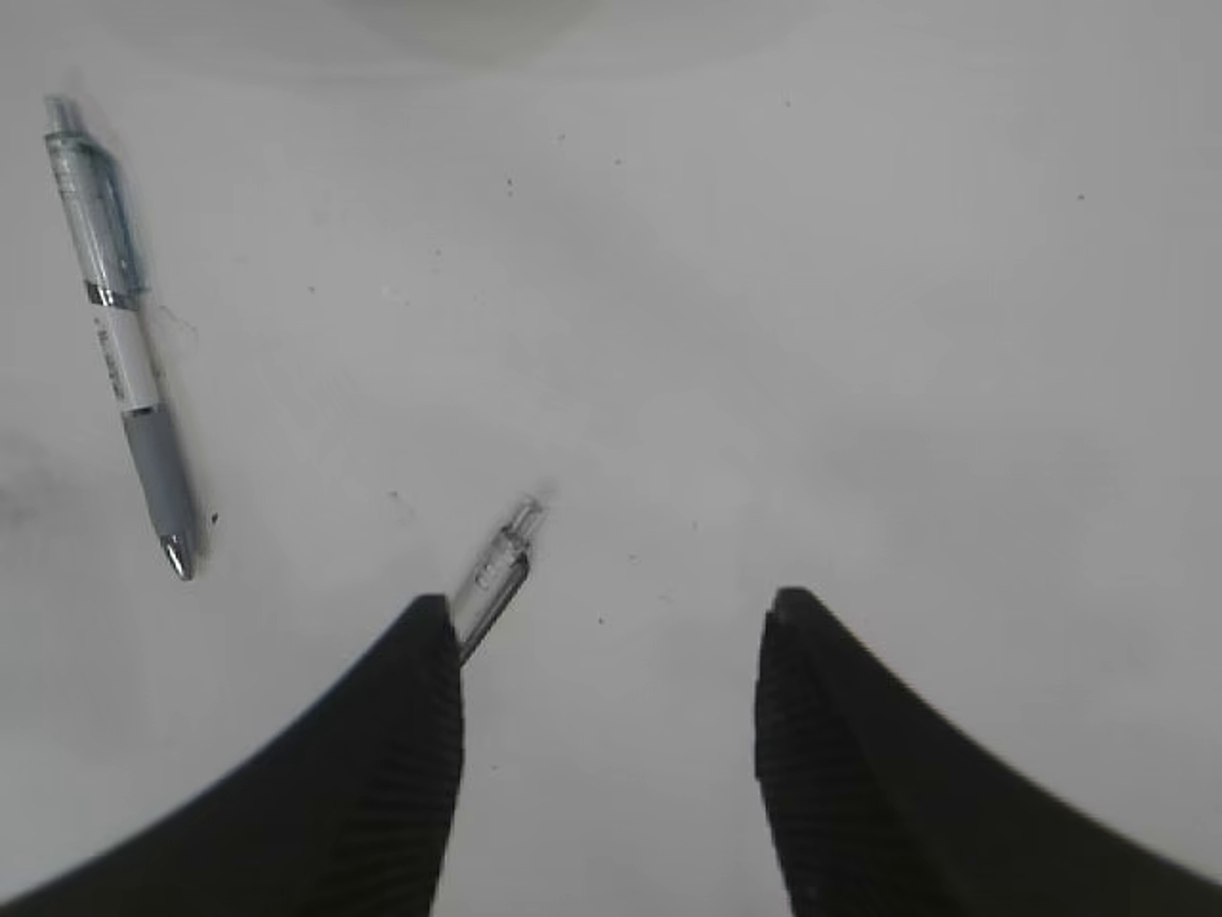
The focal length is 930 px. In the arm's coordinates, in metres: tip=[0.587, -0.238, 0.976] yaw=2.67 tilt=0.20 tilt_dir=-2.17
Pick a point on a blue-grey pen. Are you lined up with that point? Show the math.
Blue-grey pen: at (83, 167)
Going straight down, the gripper lands at: (580, 371)
Offset right in the picture ≈ -0.145 m
Offset up in the picture ≈ 0.063 m
Picture right, in the arm's axes = (cos(yaw), sin(yaw)) = (cos(2.67), sin(2.67)) = (-0.891, 0.454)
Picture up, in the arm's axes = (-sin(yaw), cos(yaw)) = (-0.454, -0.891)
Move = offset right × picture right + offset up × picture up = -0.145 × (-0.891, 0.454) + 0.063 × (-0.454, -0.891) = (0.101, -0.122) m
New position = tip + move = (0.587, -0.238) + (0.101, -0.122) = (0.688, -0.360) m
Length of the move = √(0.101² + (-0.122)²) = 0.158 m
Lined up (within 0.02 m)? 0.158 ≥ 0.02, so no
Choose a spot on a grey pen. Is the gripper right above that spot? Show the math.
Grey pen: at (499, 574)
Going straight down, the gripper lands at: (580, 371)
Offset right in the picture ≈ -0.027 m
Offset up in the picture ≈ -0.063 m
Picture right, in the arm's axes = (cos(yaw), sin(yaw)) = (cos(2.67), sin(2.67)) = (-0.891, 0.454)
Picture up, in the arm's axes = (-sin(yaw), cos(yaw)) = (-0.454, -0.891)
Move = offset right × picture right + offset up × picture up = -0.027 × (-0.891, 0.454) + (-0.063) × (-0.454, -0.891) = (0.053, 0.044) m
New position = tip + move = (0.587, -0.238) + (0.053, 0.044) = (0.640, -0.194) m
Length of the move = √(0.053² + 0.044²) = 0.069 m
Lined up (within 0.02 m)? 0.069 ≥ 0.02, so no
